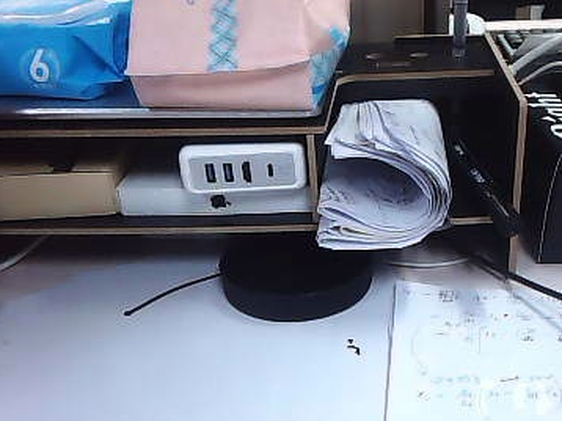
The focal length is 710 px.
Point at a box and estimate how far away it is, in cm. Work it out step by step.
Pixel: (72, 184)
Edges: (45, 157), (49, 216)
Span in the image = √((49 − 45)² + (216 − 157)²) = 59 px
True span ≈ 3.8 cm
Depth = focal length × true span ÷ span in the image = 710 × 3.8 ÷ 59 = 45.7 cm
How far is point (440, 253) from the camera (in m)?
0.506
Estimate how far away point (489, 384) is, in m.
0.378
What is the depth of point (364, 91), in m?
0.508
